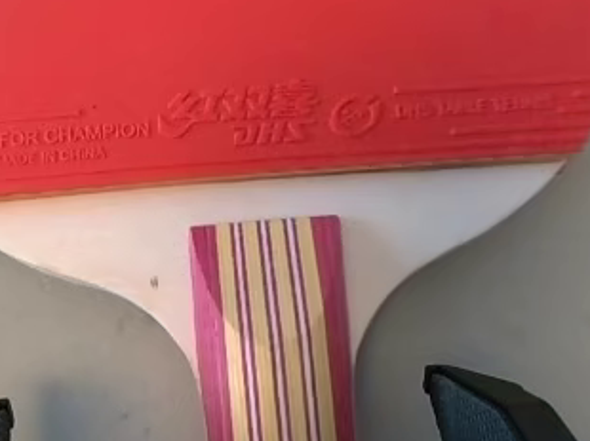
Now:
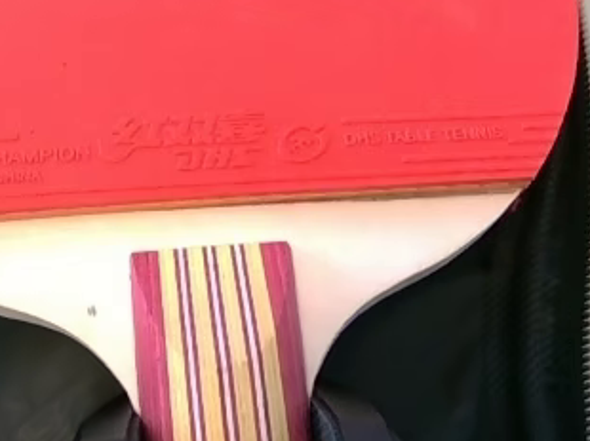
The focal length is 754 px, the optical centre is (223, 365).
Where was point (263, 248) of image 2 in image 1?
moved
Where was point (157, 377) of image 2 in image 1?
moved
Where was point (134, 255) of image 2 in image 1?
moved
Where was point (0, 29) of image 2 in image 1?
out of view
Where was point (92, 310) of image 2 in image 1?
moved
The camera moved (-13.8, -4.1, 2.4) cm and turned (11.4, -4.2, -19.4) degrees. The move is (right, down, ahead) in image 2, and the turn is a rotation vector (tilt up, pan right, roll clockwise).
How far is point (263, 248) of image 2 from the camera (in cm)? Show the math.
Same point in image 1: it moved, so can't triangulate
Depth ≈ 12.7 cm
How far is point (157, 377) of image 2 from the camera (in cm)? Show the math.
Same point in image 1: it moved, so can't triangulate
Depth ≈ 12.2 cm
